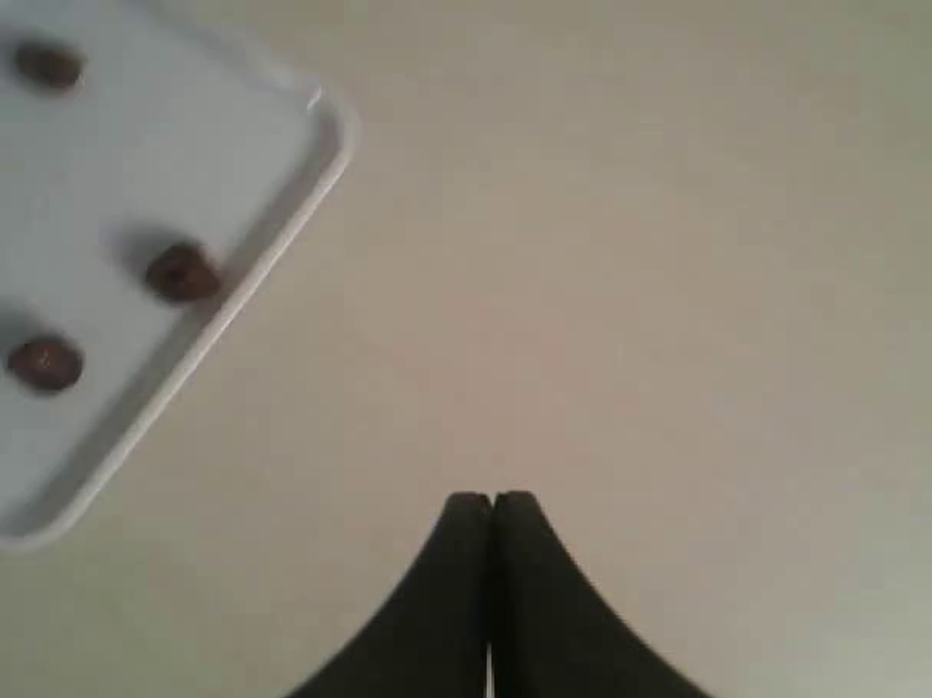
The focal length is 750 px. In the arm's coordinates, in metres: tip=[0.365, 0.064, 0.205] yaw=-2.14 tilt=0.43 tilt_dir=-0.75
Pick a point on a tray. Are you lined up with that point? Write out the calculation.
Tray: at (300, 190)
Spot straight below the gripper: (436, 442)
Offset right in the picture ≈ -0.066 m
Offset up in the picture ≈ 0.114 m
Picture right, in the arm's axes = (cos(yaw), sin(yaw)) = (cos(-2.14), sin(-2.14)) = (-0.539, -0.842)
Picture up, in the arm's axes = (-sin(yaw), cos(yaw)) = (0.842, -0.539)
Move = offset right × picture right + offset up × picture up = -0.066 × (-0.539, -0.842) + 0.114 × (0.842, -0.539) = (0.132, -0.006) m
New position = tip + move = (0.365, 0.064) + (0.132, -0.006) = (0.497, 0.058) m
Distance to move = √(0.132² + (-0.006)²) = 0.132 m
Lined up (within 0.02 m)? 0.132 ≥ 0.02, so no
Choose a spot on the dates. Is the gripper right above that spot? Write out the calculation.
Dates: at (181, 272)
Spot straight below the gripper: (436, 442)
Offset right in the picture ≈ -0.110 m
Offset up in the picture ≈ 0.071 m
Picture right, in the arm's axes = (cos(yaw), sin(yaw)) = (cos(-2.14), sin(-2.14)) = (-0.539, -0.842)
Picture up, in the arm's axes = (-sin(yaw), cos(yaw)) = (0.842, -0.539)
Move = offset right × picture right + offset up × picture up = -0.110 × (-0.539, -0.842) + 0.071 × (0.842, -0.539) = (0.119, 0.054) m
New position = tip + move = (0.365, 0.064) + (0.119, 0.054) = (0.484, 0.118) m
Distance to move = √(0.119² + 0.054²) = 0.131 m
Lined up (within 0.02 m)? 0.131 ≥ 0.02, so no
